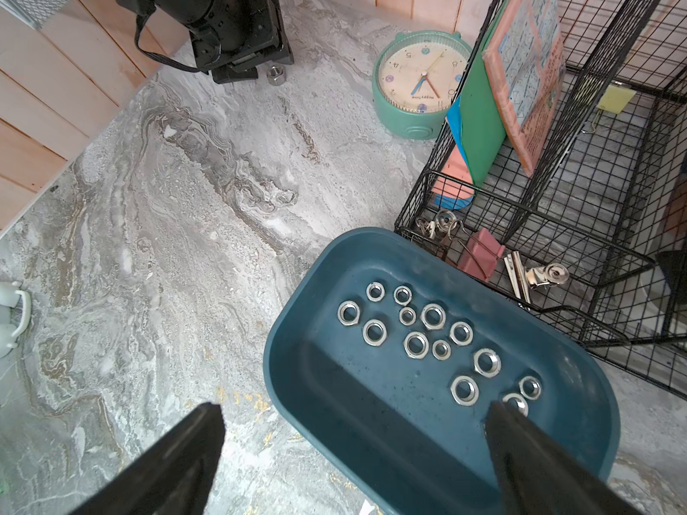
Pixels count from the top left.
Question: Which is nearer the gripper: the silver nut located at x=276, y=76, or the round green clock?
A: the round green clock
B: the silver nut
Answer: A

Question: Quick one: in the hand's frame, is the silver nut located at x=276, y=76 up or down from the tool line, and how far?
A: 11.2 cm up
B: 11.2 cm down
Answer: A

